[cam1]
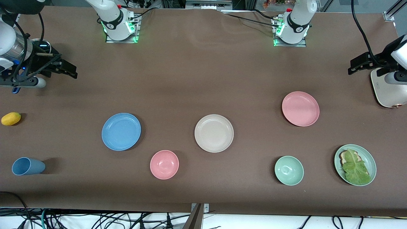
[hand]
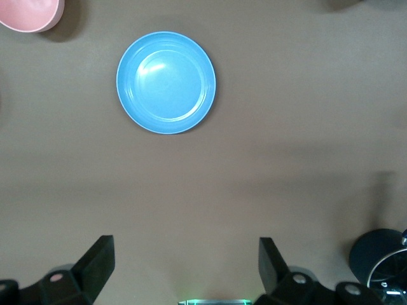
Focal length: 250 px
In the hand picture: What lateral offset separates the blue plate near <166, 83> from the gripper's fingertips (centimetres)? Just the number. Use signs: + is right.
-6.5

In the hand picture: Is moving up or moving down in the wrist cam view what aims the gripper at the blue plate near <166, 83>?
up

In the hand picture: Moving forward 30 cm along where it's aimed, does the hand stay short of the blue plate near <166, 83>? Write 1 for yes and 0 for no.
1

